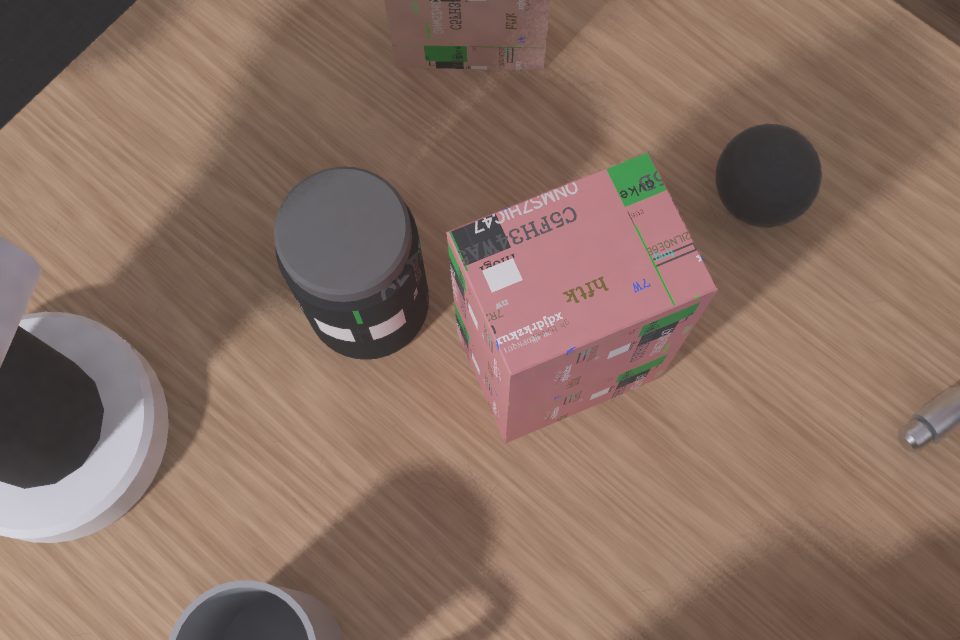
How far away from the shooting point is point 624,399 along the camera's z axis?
2.017 feet

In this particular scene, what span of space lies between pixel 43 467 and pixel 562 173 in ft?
1.050

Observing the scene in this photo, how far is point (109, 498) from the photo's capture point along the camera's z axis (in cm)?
56.9

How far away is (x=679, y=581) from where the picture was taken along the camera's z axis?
58.8cm

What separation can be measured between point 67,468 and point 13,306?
157mm

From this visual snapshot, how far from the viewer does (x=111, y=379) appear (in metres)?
0.585

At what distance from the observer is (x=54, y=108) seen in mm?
665

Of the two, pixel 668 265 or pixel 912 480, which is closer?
pixel 668 265

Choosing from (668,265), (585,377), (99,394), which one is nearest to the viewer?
(668,265)

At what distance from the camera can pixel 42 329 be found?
1.943 ft

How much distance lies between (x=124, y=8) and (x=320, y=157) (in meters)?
1.061

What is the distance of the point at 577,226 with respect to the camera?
0.467 metres

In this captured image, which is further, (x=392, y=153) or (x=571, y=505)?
(x=392, y=153)

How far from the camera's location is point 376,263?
510mm

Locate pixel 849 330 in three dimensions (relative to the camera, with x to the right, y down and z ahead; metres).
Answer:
(0.205, 0.006, 0.624)

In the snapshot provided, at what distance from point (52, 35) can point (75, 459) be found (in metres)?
1.173

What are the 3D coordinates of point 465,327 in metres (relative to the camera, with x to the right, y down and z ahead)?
(-0.007, 0.004, 0.561)
